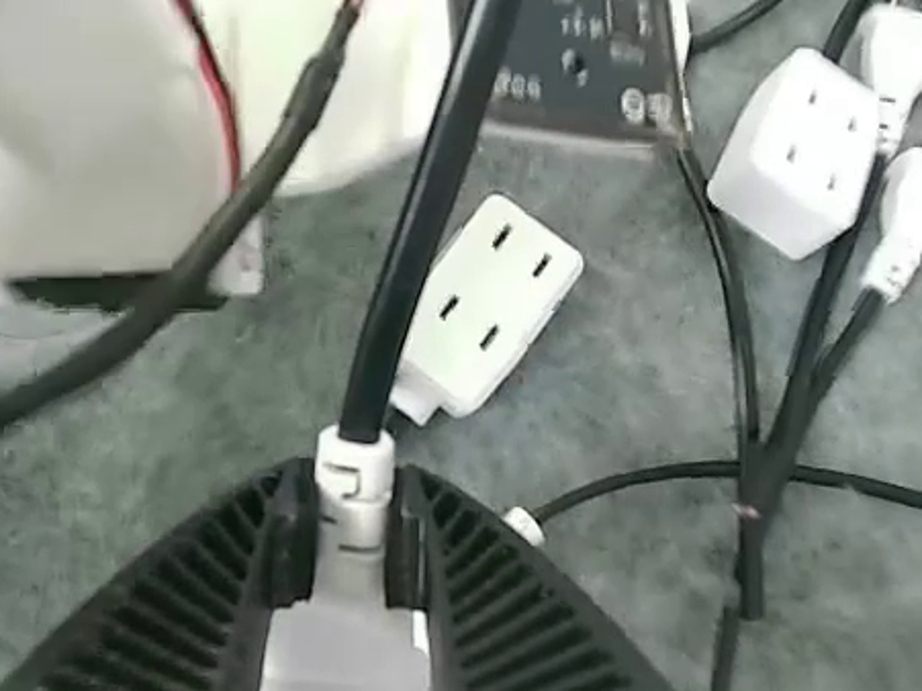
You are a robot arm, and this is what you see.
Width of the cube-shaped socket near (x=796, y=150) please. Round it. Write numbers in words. Four centimetres.
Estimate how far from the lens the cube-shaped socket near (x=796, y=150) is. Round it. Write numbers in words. Twenty-three centimetres.
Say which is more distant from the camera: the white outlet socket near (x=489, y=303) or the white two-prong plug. The white outlet socket.
